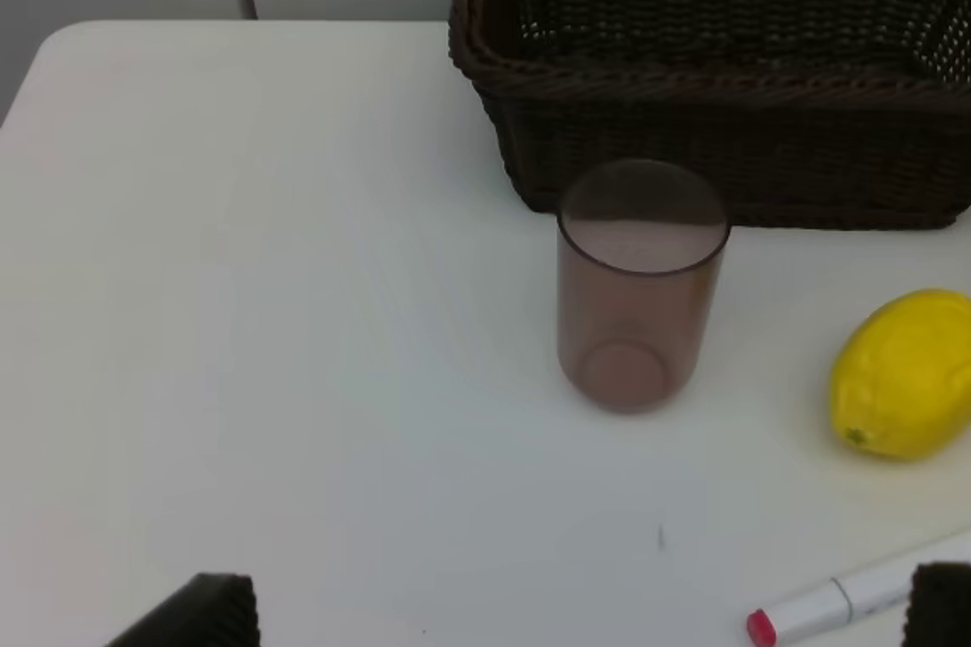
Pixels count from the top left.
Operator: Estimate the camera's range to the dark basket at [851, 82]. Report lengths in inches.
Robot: 17.7
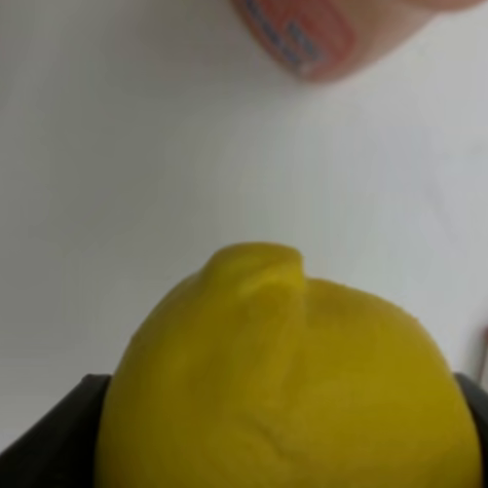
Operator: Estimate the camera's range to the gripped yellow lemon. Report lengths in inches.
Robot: 3.1
